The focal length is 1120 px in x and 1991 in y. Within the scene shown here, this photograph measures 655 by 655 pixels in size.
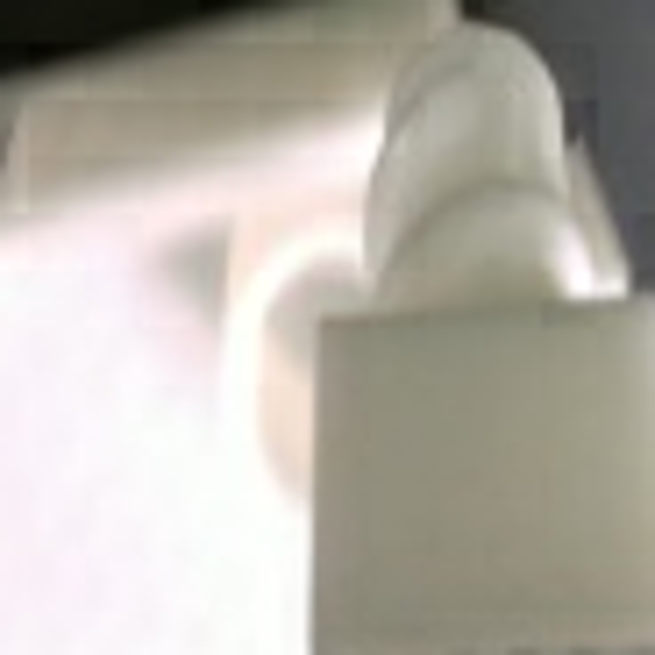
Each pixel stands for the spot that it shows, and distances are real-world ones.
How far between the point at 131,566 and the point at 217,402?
2.4 centimetres

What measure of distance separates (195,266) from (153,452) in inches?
0.85

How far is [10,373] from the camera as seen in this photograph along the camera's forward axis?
19.5 centimetres

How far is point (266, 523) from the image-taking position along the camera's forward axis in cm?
20.5

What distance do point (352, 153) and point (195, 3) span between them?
0.04 metres

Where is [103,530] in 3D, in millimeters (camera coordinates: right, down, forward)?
(-39, 20, 204)

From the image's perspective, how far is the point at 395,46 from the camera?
166 mm

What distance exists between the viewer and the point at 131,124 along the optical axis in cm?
16.8

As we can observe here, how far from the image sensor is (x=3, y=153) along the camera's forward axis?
171 mm

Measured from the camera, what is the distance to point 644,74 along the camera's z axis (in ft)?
0.62

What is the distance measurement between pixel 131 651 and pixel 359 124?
8.4 cm

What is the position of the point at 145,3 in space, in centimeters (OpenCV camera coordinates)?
(-2.9, -2.9, 18.3)

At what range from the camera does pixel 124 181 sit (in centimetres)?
15.8

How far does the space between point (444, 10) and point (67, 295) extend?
2.69 inches

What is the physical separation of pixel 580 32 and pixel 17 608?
4.49 inches

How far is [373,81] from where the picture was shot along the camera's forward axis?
161 mm

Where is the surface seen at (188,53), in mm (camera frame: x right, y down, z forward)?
(-22, -24, 179)

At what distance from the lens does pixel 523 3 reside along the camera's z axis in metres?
0.18
